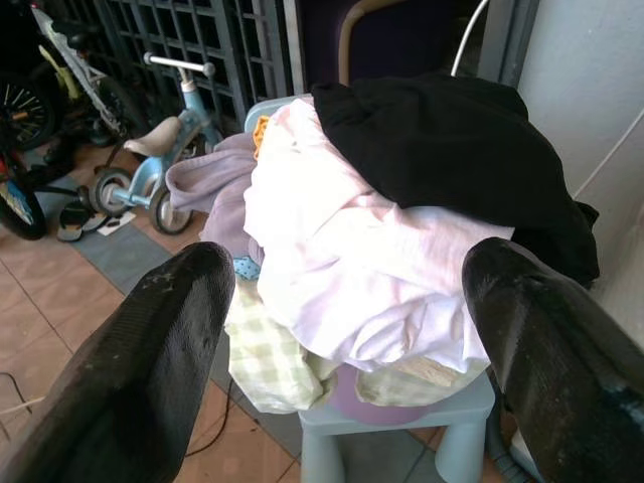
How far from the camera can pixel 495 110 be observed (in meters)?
0.31

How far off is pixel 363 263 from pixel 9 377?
3.877 feet

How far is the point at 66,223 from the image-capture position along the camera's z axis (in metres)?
1.43

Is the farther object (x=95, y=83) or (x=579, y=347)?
(x=95, y=83)

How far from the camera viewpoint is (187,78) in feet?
4.73

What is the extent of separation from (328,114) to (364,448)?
2.528 ft

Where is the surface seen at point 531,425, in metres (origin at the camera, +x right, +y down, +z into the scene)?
(0.037, 0.034, 0.074)

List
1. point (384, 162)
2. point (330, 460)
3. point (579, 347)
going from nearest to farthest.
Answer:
point (579, 347) < point (384, 162) < point (330, 460)

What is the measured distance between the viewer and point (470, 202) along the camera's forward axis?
0.856 feet

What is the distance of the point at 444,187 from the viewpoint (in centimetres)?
26.3

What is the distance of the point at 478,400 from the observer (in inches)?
24.59

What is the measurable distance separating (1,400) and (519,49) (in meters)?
1.43

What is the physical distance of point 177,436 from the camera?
7.0cm

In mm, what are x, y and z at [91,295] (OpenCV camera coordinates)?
(-704, 169, 1220)

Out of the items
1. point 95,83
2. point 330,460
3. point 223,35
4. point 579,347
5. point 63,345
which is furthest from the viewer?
point 95,83

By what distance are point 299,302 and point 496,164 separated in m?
0.16

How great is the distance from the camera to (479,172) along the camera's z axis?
26.6cm

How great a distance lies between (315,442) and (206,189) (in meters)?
0.53

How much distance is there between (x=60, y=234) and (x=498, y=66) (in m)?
1.42

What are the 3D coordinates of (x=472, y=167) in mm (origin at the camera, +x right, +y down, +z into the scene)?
(94, -46, 267)

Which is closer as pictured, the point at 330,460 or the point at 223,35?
the point at 330,460

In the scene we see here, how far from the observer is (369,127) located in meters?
0.31

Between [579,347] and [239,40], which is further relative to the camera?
[239,40]
